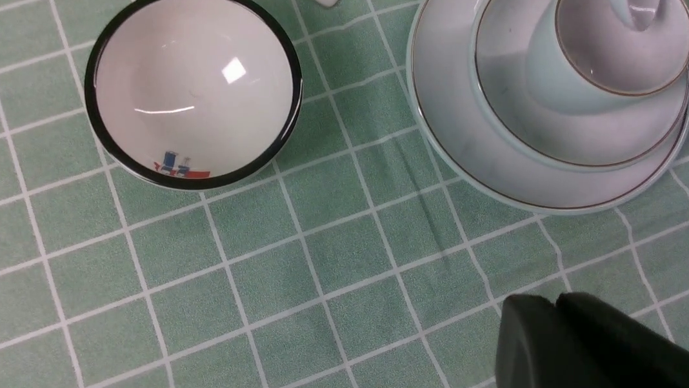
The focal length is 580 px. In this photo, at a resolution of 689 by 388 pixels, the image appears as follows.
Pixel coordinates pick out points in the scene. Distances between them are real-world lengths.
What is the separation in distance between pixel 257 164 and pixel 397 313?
0.413 ft

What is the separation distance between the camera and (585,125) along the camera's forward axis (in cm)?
36.0

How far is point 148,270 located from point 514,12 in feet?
0.882

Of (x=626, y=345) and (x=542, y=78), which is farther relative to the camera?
(x=542, y=78)

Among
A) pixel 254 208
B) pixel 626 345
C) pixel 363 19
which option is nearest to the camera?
pixel 626 345

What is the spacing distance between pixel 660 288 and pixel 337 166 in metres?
0.216

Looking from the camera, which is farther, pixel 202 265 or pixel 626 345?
pixel 202 265

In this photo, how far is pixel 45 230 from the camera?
1.099 ft

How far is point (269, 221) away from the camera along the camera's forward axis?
1.153 feet

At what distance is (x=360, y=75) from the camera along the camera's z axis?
1.233 ft

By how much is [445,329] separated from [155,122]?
20.8cm

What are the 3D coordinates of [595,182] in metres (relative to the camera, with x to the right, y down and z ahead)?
(0.153, -0.007, 0.364)

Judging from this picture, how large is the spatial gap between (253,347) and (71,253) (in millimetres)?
119

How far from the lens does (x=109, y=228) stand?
34.0 cm

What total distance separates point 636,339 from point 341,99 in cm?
29.1

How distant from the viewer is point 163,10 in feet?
1.042

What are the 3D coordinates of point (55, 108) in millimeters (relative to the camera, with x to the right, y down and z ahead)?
(-175, -52, 349)

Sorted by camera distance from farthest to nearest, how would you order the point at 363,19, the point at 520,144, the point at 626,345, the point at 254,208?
the point at 363,19, the point at 254,208, the point at 520,144, the point at 626,345

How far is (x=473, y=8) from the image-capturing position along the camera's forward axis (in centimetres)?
38.1

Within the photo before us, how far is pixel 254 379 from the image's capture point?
0.333 meters

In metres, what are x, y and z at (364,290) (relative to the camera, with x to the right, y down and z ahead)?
(0.012, 0.058, 0.352)

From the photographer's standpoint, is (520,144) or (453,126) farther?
(453,126)

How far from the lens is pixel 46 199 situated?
33.8cm
